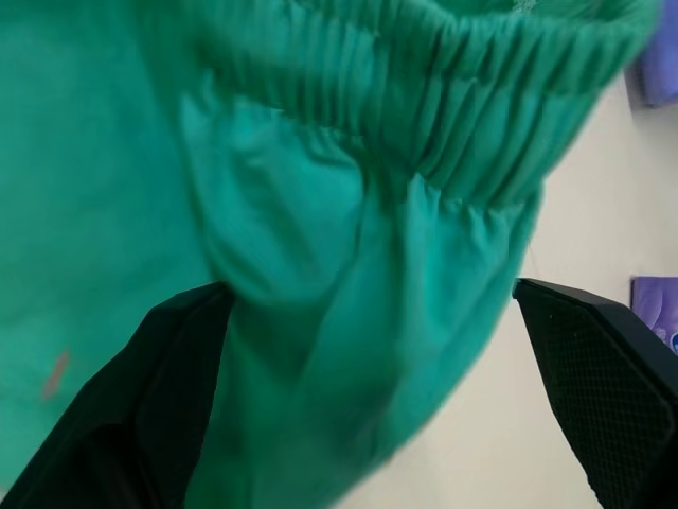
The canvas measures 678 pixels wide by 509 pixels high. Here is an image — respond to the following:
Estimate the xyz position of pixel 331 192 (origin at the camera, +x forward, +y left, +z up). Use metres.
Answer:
(0.088, 0.001, 0.013)

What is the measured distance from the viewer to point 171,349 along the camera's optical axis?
0.068 metres

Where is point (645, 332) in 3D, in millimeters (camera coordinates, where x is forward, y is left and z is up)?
(70, -53, -13)

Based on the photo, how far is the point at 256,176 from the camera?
0.091 meters

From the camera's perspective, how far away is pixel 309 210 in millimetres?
89

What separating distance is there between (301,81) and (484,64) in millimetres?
37

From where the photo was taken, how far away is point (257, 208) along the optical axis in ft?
0.304

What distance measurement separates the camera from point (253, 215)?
3.67 inches

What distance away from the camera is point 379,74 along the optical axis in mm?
83

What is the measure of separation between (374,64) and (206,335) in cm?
6.4

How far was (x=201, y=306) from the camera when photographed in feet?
0.267

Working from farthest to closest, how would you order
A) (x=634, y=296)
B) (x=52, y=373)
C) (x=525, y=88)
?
1. (x=634, y=296)
2. (x=52, y=373)
3. (x=525, y=88)

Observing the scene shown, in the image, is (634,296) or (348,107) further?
(634,296)

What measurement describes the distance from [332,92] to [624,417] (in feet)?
0.261

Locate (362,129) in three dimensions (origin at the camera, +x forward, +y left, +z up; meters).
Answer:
(0.091, -0.006, 0.027)

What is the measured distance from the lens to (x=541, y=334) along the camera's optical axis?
91 millimetres

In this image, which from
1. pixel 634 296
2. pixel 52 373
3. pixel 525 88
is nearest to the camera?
pixel 525 88

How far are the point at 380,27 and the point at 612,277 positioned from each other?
13.60 inches

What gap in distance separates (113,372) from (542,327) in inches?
3.30

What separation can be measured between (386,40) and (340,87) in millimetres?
13

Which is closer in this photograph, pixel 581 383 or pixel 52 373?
pixel 581 383

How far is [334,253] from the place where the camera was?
89 mm

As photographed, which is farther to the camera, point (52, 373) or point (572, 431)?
point (52, 373)
